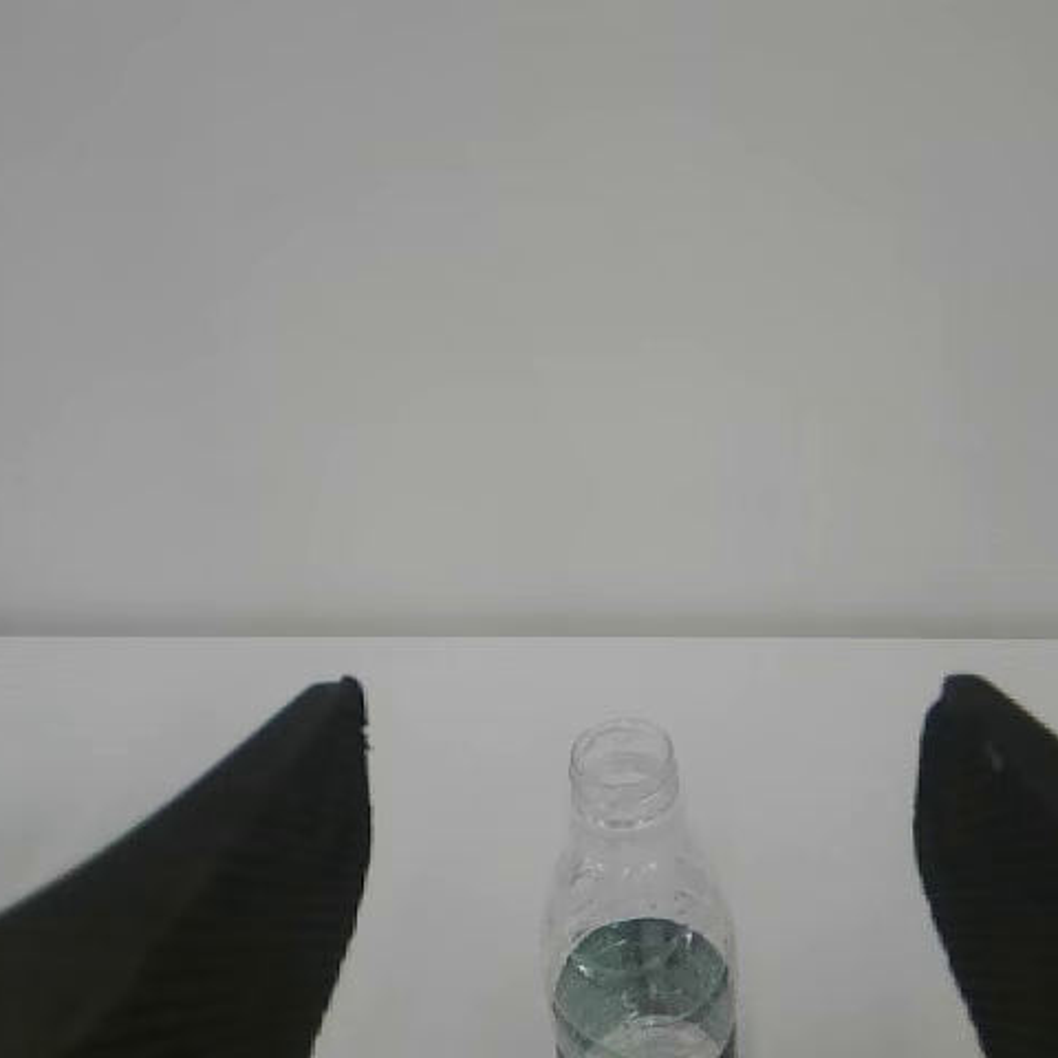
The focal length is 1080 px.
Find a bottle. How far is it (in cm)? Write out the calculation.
Pixel: (635, 915)
Opposite edges: (552, 888), (717, 888)
Apparent size = 717 - 552 = 165 px
Real size ~ 4.9 cm
Distance = focal length * real size / apparent size = 1080 * 4.9 / 165 = 32.1 cm
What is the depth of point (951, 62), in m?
0.50
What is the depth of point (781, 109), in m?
0.51
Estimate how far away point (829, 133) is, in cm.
51.6
